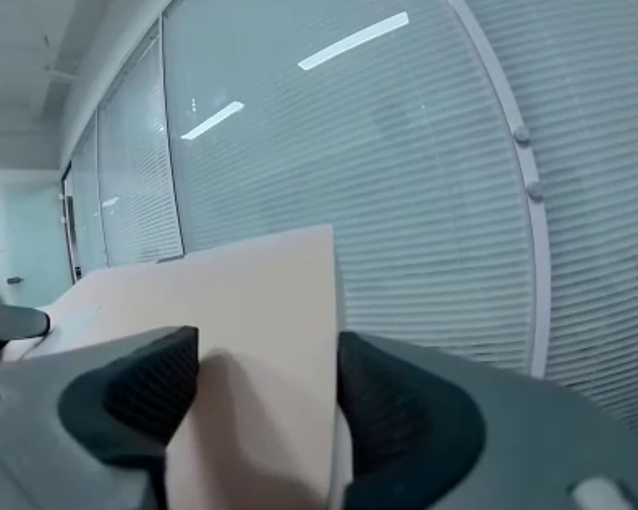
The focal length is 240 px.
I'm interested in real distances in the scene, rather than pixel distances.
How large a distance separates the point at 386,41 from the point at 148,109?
3.749 feet

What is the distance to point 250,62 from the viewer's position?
2.010 feet

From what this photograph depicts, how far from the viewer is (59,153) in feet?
6.88

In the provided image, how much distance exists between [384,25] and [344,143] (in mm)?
322

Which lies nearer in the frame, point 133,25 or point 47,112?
point 133,25

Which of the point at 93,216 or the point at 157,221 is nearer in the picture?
the point at 157,221

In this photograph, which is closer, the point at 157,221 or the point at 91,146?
the point at 157,221

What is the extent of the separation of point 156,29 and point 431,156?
1.53 metres

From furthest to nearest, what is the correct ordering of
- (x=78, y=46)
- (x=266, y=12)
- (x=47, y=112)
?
(x=47, y=112), (x=78, y=46), (x=266, y=12)

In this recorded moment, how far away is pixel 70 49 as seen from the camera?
1.19 m

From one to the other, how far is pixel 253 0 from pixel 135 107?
917 mm

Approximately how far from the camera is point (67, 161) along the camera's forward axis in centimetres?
179.1

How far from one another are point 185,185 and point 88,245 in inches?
68.80

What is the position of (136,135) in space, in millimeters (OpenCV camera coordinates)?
(-964, -626, 972)

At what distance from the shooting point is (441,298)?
546 mm

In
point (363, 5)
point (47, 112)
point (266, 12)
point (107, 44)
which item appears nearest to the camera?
point (363, 5)

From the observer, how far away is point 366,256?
602 millimetres

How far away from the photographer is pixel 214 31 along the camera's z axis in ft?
2.10

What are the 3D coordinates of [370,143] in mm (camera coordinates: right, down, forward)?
(127, -255, 538)

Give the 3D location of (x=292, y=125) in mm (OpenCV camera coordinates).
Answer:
(-64, -353, 606)

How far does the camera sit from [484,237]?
1.581 ft

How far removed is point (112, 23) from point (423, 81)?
2442 mm

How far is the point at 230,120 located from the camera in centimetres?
69.1
